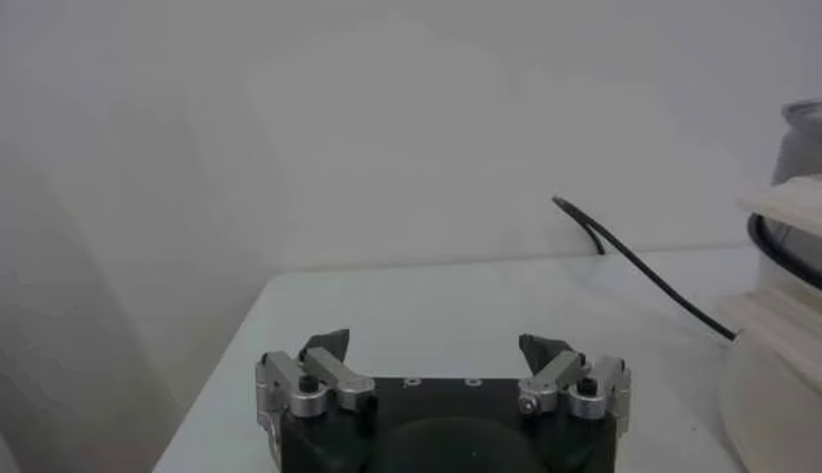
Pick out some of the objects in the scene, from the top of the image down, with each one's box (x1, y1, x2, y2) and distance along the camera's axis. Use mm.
- black cable: [552, 197, 736, 341], 462 mm
- black cable: [748, 213, 822, 290], 261 mm

